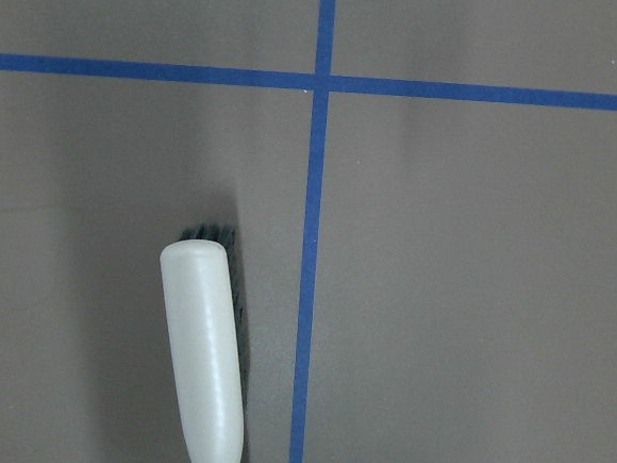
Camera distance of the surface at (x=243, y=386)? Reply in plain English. The surface at (x=243, y=386) lies at roughly 35.2 cm from the camera.
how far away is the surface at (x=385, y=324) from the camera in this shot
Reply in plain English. The distance between the lens and the surface at (x=385, y=324) is 34.8 cm.
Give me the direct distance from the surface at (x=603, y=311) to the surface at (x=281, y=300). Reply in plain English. Measured point to point, the surface at (x=603, y=311) and the surface at (x=281, y=300) are 23.1 cm apart.
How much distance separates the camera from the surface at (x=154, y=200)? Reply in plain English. The picture puts the surface at (x=154, y=200) at a depth of 32.7 cm.
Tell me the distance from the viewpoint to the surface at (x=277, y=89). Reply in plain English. The distance between the lens and the surface at (x=277, y=89) is 31.7 cm.
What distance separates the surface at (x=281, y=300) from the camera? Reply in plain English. The range from the camera to the surface at (x=281, y=300) is 34.2 cm.
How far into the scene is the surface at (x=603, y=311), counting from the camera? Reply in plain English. The distance between the camera and the surface at (x=603, y=311) comes out to 35.2 cm.
